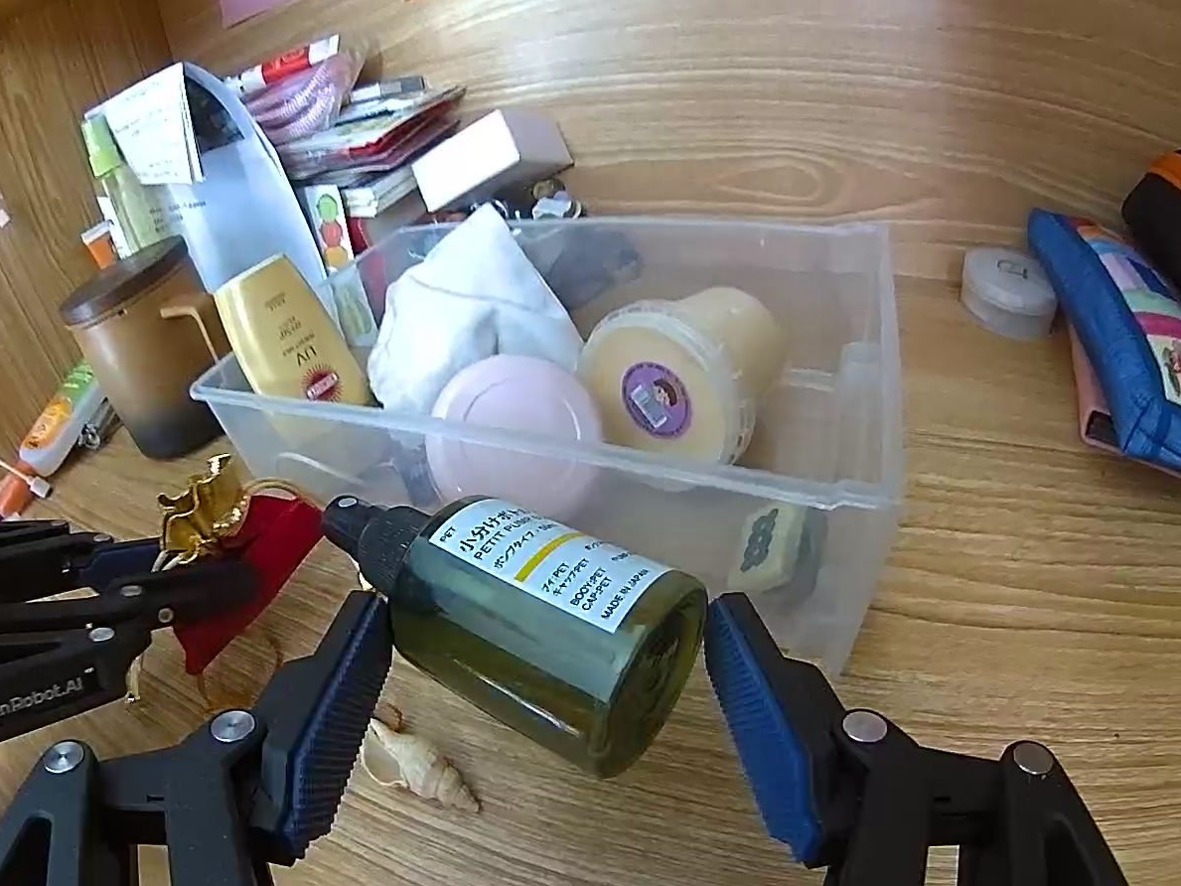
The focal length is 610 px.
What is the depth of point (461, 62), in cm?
35.1
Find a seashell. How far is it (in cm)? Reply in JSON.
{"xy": [420, 763], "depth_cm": 15.5}
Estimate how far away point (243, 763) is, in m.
0.07
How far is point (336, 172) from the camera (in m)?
0.32
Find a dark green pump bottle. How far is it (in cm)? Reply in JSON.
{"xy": [554, 619], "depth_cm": 9.5}
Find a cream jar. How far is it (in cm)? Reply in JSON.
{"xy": [673, 380], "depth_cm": 20.4}
